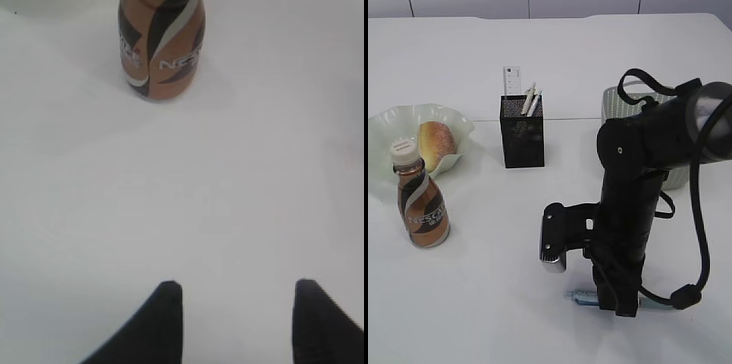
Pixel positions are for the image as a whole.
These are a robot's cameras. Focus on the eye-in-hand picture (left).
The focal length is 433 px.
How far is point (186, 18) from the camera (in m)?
0.263
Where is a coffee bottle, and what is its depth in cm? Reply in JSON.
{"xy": [161, 45], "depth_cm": 27.5}
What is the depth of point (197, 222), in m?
0.336
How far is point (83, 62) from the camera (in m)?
0.345
